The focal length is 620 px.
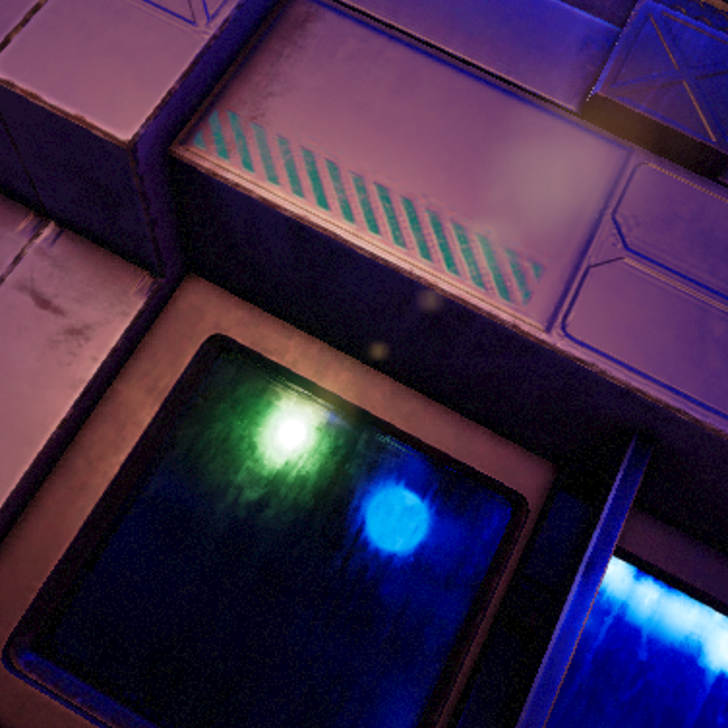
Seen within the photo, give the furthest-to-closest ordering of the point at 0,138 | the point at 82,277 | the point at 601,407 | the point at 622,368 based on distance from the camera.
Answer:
the point at 82,277 > the point at 0,138 > the point at 601,407 > the point at 622,368

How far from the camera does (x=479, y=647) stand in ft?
6.15

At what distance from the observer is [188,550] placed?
2112 millimetres

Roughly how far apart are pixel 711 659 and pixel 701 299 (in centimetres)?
125

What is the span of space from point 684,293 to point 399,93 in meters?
0.95

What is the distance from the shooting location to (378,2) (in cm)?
176

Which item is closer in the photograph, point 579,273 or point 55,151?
point 579,273

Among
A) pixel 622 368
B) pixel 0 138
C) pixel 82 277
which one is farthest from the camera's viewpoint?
pixel 82 277

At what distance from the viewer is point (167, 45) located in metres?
1.58

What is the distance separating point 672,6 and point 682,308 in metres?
1.06

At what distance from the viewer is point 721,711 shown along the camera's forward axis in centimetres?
199

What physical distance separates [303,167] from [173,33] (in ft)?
1.54

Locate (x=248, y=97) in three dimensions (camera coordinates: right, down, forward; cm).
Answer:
(-32, -74, 170)

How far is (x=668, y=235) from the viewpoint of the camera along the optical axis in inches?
63.2

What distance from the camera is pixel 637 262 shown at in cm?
159

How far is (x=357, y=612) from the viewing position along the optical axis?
2.07 metres

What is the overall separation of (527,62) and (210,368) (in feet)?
4.75

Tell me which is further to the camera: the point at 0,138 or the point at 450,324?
the point at 0,138

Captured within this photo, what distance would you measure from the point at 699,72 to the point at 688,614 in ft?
5.58

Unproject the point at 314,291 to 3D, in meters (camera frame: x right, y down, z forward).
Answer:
(-0.14, -0.22, 1.86)

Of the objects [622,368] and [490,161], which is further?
[490,161]

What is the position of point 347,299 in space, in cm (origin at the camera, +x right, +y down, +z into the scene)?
(-4, -20, 181)

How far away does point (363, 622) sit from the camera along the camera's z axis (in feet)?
6.75
